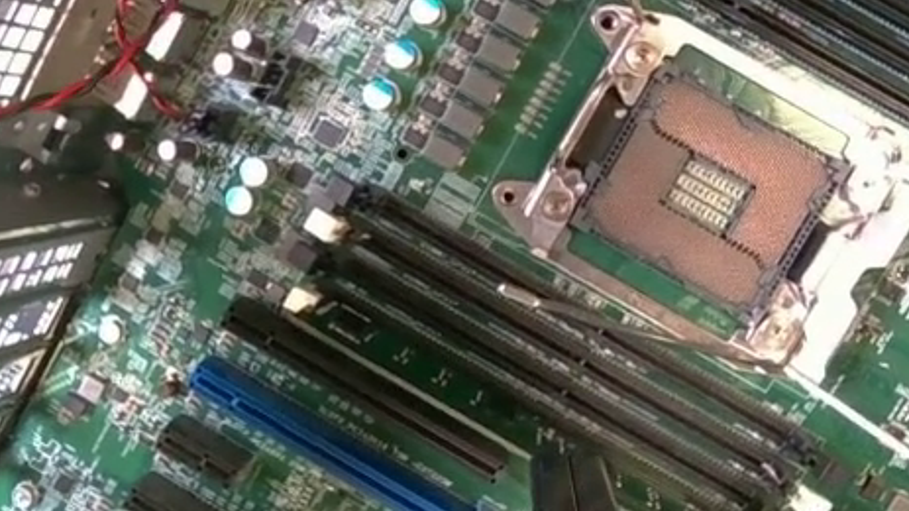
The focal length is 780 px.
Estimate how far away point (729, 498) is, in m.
0.22
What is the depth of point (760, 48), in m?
0.21
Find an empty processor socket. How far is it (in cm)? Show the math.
Pixel: (719, 195)
Edge pixels: (614, 142), (800, 244)
Apparent size = sqrt((800 - 614)^2 + (244 - 142)^2) = 212 px
Physical size ≈ 5.8 cm
Depth = focal length * physical size / apparent size = 780 * 5.8 / 212 = 21.3 cm
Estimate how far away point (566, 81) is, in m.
0.22
